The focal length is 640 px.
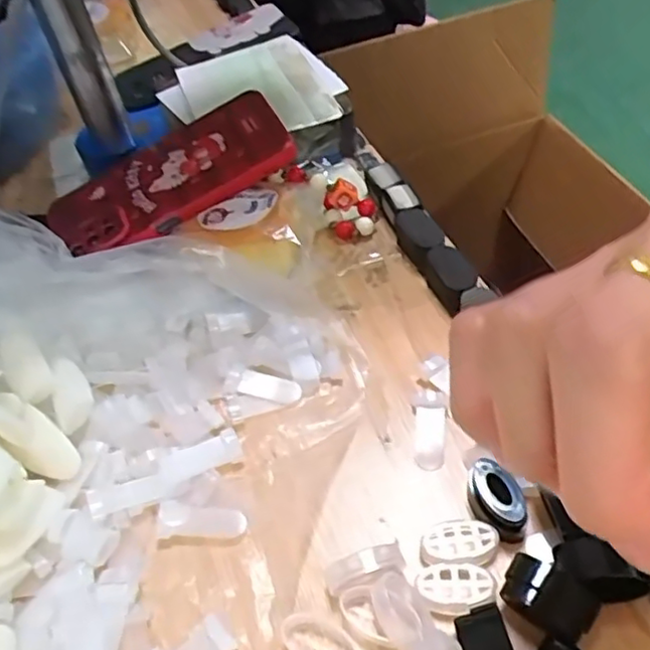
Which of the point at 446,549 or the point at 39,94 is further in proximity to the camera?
the point at 39,94

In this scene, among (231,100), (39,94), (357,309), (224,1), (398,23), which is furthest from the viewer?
(398,23)

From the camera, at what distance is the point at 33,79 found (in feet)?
1.72

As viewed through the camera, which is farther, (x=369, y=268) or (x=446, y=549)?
(x=369, y=268)

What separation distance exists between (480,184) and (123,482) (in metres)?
0.85

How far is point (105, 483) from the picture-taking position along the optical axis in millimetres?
298

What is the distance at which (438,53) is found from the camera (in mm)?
854

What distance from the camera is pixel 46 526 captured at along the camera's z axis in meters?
0.28

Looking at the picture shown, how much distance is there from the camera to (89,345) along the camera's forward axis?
1.128 ft

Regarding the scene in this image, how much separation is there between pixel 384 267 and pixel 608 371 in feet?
0.92

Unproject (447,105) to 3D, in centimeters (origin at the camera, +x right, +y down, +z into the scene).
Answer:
(17.4, -31.3, 91.1)

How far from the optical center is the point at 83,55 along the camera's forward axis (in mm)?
397

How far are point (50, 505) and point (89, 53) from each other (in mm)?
274

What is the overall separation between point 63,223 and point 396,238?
0.701 feet

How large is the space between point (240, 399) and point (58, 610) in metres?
0.12

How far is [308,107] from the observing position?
445 mm

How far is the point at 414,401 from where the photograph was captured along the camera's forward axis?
32.1 centimetres

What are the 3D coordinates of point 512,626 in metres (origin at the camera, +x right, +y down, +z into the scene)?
(0.074, 0.119, 0.252)

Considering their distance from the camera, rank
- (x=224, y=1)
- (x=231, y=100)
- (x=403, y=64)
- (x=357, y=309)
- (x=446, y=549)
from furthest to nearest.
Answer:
(x=403, y=64) > (x=224, y=1) > (x=231, y=100) > (x=357, y=309) > (x=446, y=549)

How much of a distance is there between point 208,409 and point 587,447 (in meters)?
0.24

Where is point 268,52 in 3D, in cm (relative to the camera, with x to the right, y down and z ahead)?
(-4.5, -21.3, 50.1)

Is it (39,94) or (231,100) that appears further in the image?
(39,94)

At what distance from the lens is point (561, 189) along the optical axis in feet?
3.44
